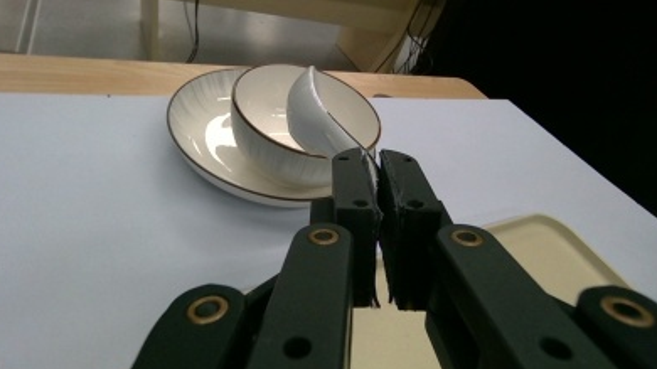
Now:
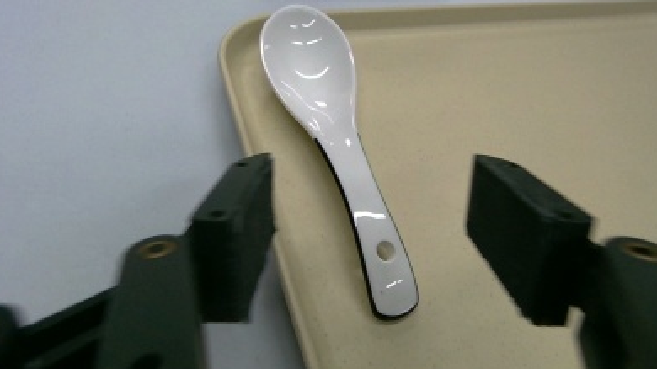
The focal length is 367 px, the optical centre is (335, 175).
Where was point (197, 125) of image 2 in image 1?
out of view
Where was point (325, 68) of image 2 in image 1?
hidden
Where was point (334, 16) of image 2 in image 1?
hidden
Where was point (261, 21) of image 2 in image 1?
hidden
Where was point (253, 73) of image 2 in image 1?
hidden
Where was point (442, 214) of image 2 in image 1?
out of view
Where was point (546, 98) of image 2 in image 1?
hidden
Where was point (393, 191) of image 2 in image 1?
out of view
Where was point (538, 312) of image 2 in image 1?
on the gripper
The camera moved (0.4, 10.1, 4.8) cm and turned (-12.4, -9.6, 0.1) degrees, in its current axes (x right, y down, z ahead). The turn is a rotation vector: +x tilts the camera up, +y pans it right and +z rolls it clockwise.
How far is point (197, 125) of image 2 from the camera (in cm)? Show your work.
Same point in image 1: out of view, so can't triangulate
Depth ≈ 15.3 cm
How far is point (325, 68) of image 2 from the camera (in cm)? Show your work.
Same point in image 1: hidden, so can't triangulate
Depth ≈ 16.2 cm
